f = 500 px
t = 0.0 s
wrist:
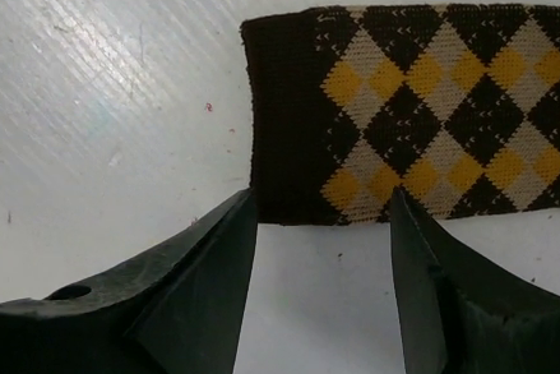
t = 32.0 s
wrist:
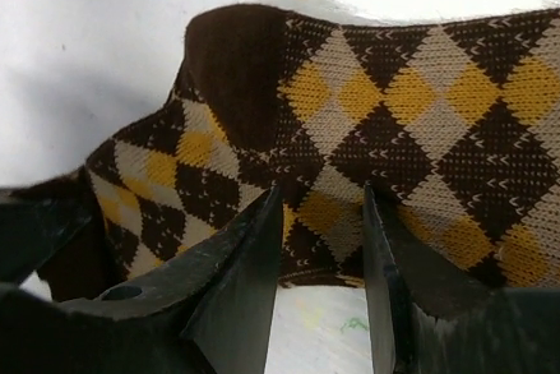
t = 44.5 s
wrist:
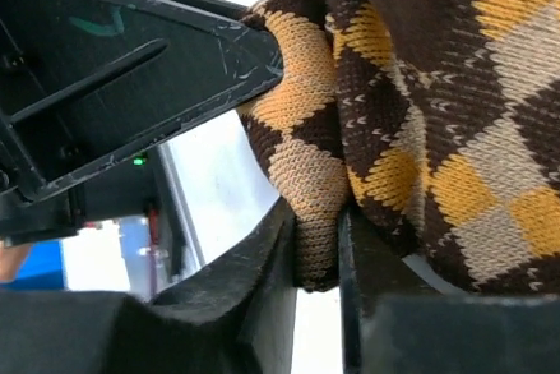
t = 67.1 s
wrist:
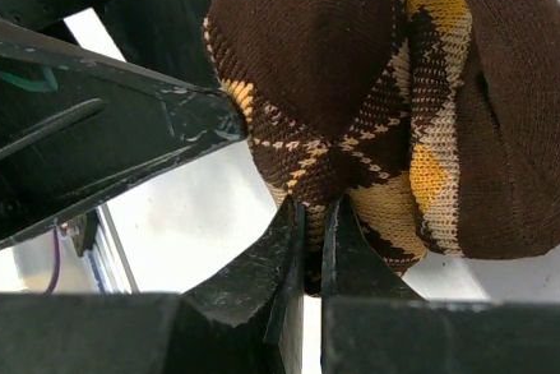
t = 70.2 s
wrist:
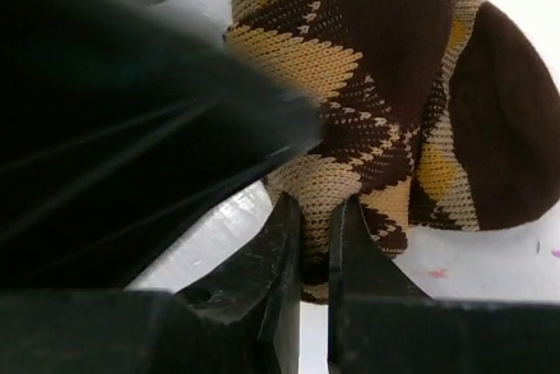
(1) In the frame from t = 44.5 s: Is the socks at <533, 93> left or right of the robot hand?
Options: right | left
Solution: right
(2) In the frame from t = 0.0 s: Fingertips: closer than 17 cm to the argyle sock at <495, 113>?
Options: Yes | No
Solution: Yes
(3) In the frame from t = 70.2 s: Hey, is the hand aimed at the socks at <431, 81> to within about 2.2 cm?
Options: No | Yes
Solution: No
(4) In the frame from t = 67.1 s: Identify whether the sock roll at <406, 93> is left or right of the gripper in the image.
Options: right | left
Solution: right
